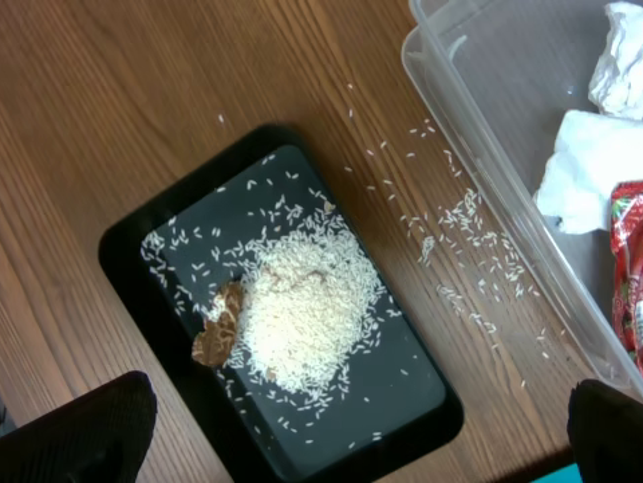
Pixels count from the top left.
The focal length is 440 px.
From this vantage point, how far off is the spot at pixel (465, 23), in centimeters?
32.3 centimeters
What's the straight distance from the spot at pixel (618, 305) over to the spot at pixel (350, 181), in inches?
8.5 inches
